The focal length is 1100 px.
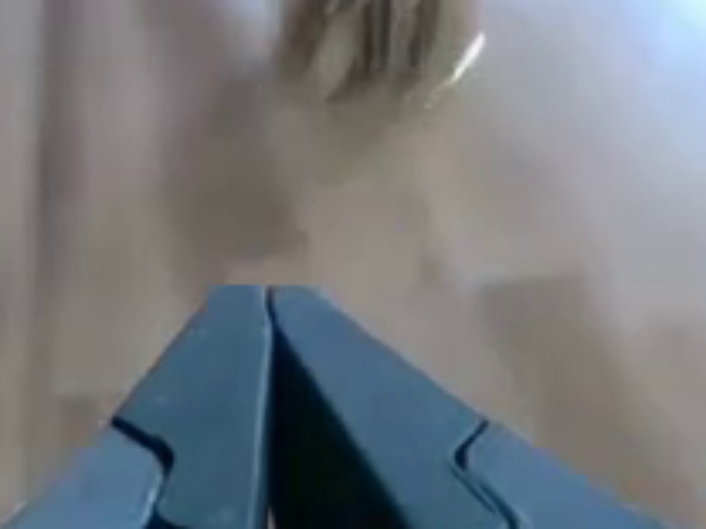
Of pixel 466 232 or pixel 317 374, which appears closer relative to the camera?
pixel 317 374

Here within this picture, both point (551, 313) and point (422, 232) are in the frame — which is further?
point (422, 232)

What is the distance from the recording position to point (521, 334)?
32.3cm

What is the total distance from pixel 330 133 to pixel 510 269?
8.8 cm

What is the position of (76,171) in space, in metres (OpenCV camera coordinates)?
(-0.095, -0.032, 0.370)

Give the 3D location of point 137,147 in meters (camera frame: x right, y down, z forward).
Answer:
(-0.076, -0.041, 0.383)

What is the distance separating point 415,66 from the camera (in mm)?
409

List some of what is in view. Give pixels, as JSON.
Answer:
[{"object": "glass cup", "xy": [375, 5]}]

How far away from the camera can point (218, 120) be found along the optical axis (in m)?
0.399

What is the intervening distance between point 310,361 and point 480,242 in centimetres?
26.9

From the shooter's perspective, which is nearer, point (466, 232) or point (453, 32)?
point (466, 232)

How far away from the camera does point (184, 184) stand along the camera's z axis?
14.42 inches

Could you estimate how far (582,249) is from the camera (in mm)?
354

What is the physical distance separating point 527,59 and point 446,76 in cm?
4.2

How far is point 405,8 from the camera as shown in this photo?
39.6cm

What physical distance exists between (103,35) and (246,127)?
92 mm

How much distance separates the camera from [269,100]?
411 millimetres

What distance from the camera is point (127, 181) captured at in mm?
366
